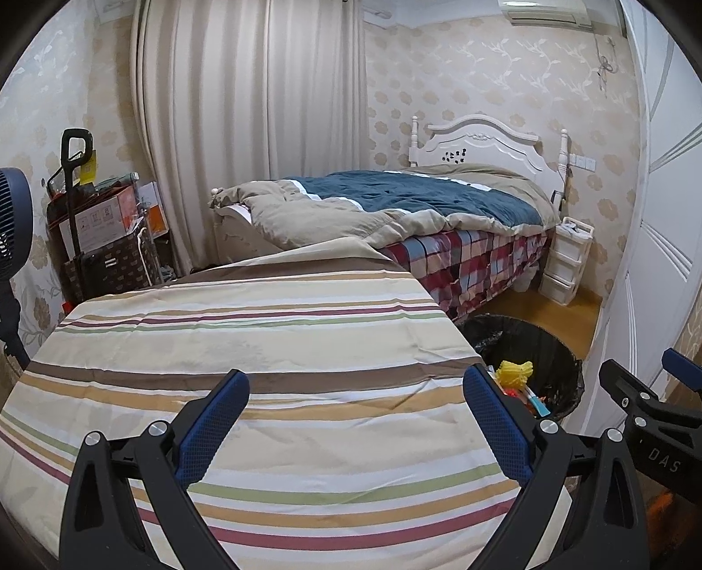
Operator: Work out how far the point at <325, 505> is from the camera's viewpoint. Answer in inches. Roughly is fine. Tell me briefly.
Robot: That's 6 inches.
Operator: depth from camera for the point at <454, 311>
Answer in inches. Roughly is fine. Tell me briefly.
Robot: About 38 inches.
Operator: Compared with the point at <477, 513>, is the point at <383, 305> closer to the camera?
Robot: no
Operator: What's the camera's distance to the point at <318, 268> (inches)? Roughly is fine. Tell me briefly.
Robot: Close to 20 inches.
Operator: The point at <325, 505> is how far from the point at <477, 513> (inches)? Roughly is fine. Tell me briefly.
Robot: Roughly 5 inches in a straight line.
Operator: Taking 160 inches as the threshold, is the point at <442, 140> beyond it from the camera?
Robot: no
